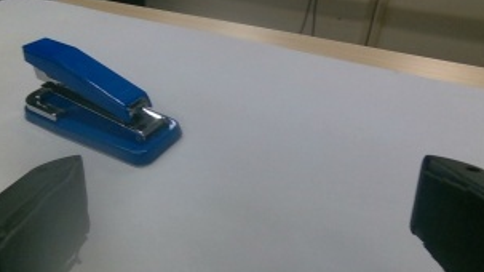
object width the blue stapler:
2.2 in
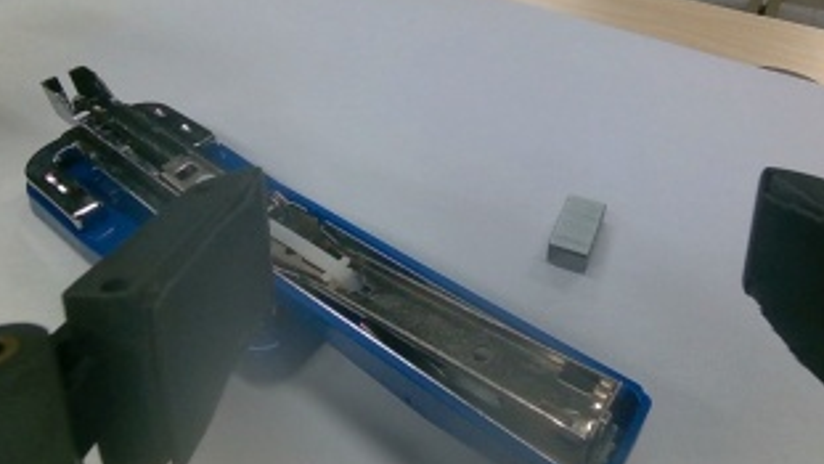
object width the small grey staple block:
0.5 in
